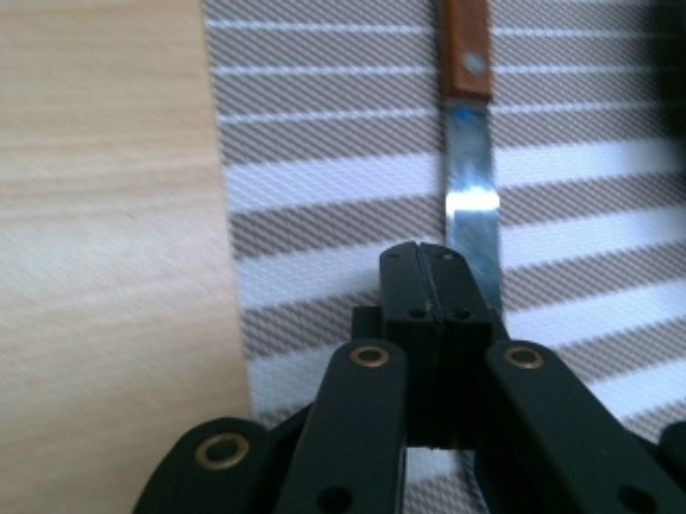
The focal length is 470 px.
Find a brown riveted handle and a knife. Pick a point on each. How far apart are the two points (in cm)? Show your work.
Brown riveted handle: pixel (470, 73), depth ≈ 12.4 cm
Knife: pixel (472, 200), depth ≈ 12.4 cm
Offset in the image plane ≈ 3.4 cm
Depth offset = 12.4 − 12.4 = 0.0 cm
Total distance = √(offset in the image plane² + depth offset²) = √(3.4² + 0.0²) = 3.4 cm
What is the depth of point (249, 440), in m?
0.058
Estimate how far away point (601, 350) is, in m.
0.127
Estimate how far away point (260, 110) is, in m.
0.115
